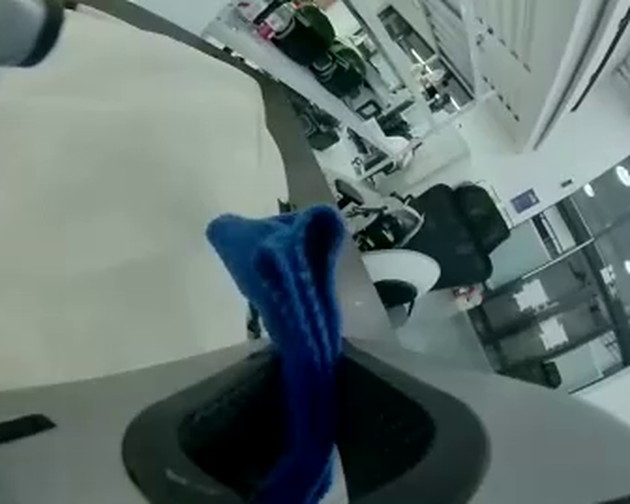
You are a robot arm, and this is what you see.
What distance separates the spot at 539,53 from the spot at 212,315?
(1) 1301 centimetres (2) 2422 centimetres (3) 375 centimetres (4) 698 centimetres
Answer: 3
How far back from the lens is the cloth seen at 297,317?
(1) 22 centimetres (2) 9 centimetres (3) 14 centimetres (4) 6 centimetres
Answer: 2
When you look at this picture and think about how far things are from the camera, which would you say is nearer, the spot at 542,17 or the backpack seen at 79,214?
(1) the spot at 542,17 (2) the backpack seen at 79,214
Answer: 2
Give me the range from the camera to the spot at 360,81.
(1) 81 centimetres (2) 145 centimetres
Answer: 2
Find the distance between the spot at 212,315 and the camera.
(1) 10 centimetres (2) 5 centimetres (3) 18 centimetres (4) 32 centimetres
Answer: 3
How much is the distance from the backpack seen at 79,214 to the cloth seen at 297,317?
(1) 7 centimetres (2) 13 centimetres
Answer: 2
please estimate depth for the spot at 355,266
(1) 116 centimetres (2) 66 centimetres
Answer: 2
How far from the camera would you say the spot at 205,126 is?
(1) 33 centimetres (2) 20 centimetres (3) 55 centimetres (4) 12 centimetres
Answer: 2
